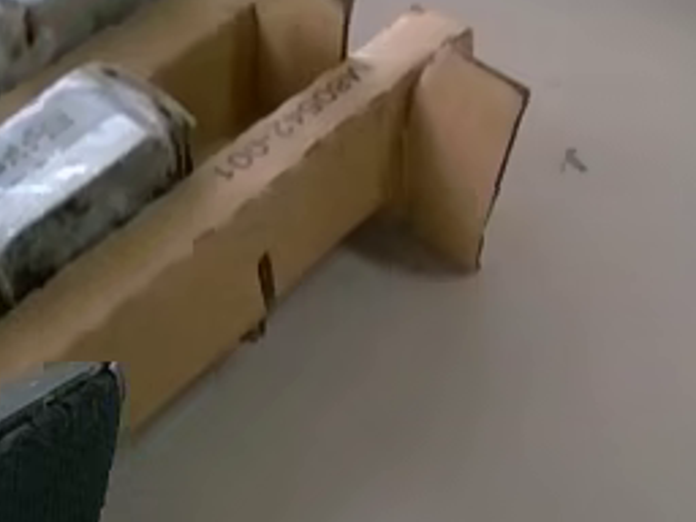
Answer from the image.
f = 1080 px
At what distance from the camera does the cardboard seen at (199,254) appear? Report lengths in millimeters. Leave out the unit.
191

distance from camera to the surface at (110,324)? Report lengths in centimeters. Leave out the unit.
18

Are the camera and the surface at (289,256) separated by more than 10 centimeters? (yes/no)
yes

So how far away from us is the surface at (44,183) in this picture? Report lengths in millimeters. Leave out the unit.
184

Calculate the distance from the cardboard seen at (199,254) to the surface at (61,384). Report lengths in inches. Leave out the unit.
4

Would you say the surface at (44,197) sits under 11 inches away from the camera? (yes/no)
yes

